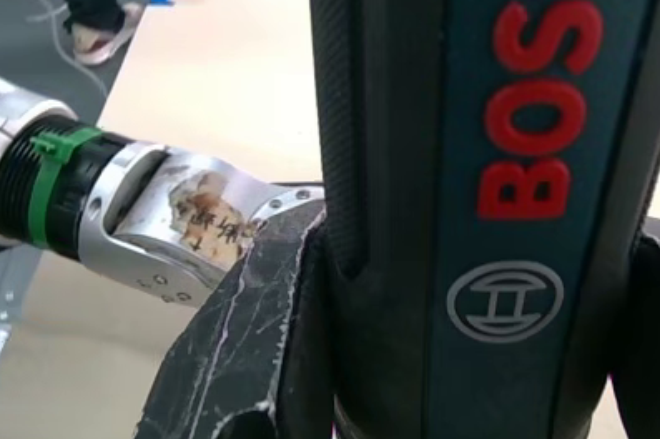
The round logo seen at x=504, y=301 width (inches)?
0.5in
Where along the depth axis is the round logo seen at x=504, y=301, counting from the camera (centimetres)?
6.5cm
